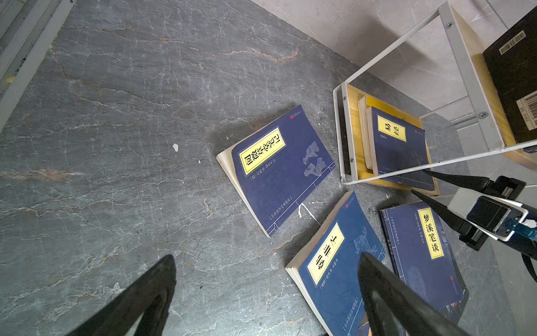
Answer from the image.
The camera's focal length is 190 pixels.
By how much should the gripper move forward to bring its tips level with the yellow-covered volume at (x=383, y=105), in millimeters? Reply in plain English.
The gripper's remaining advance to be level with the yellow-covered volume at (x=383, y=105) is 350 millimeters.

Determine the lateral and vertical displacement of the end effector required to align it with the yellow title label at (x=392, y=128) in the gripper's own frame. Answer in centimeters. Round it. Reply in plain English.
In the gripper frame, pointing the fingers straight at the yellow title label at (x=392, y=128) calls for a shift of 26 centimeters right and 3 centimeters down.

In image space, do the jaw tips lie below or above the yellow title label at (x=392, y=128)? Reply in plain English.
The jaw tips appear below the yellow title label at (x=392, y=128) in the image.

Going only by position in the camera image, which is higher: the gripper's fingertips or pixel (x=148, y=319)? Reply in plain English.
In the camera image, the gripper's fingertips appear higher than pixel (x=148, y=319).

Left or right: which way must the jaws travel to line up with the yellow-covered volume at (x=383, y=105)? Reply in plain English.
Measured against the claw, the yellow-covered volume at (x=383, y=105) lies right.

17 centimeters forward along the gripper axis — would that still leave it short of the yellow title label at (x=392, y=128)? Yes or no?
Yes.

